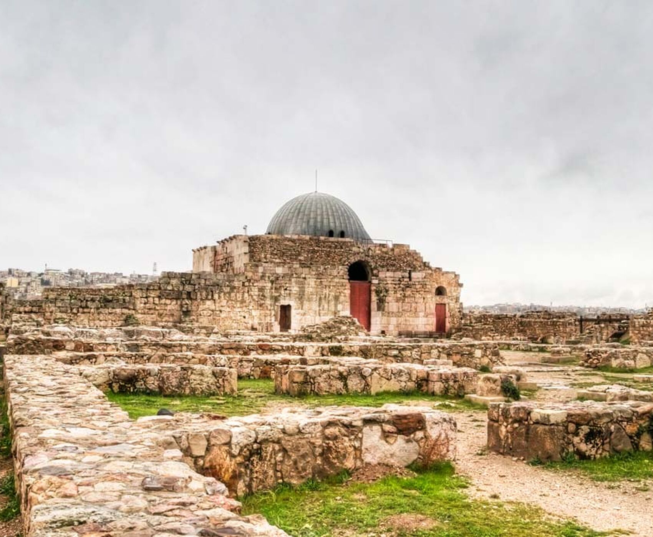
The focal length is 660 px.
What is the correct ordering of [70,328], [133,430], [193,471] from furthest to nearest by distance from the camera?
1. [70,328]
2. [133,430]
3. [193,471]

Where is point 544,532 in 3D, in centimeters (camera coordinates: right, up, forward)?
(148, -180, 450)

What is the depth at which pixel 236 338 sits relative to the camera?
56.6ft

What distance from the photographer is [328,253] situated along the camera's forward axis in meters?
28.6

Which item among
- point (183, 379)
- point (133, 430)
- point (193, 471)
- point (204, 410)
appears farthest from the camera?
point (183, 379)

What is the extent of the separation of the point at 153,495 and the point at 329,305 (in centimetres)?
2415

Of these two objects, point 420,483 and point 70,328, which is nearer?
point 420,483

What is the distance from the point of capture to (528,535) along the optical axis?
445cm

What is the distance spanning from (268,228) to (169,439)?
34.0 m

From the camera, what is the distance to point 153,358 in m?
12.0

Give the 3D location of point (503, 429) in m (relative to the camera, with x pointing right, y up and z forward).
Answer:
(1.86, -1.69, 6.98)

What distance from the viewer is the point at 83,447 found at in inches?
176

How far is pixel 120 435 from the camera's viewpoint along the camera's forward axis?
4.99m

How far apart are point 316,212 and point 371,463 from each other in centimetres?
3028

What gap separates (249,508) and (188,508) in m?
1.62

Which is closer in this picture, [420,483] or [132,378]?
[420,483]

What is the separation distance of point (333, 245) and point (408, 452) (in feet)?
74.5

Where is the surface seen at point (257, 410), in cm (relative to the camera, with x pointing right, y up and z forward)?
(-92, -189, 881)

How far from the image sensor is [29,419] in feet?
17.6

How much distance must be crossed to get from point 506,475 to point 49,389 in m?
4.84

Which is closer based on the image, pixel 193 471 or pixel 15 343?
pixel 193 471

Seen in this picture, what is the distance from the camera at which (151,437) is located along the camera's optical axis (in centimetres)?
496

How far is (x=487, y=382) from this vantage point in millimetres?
10812
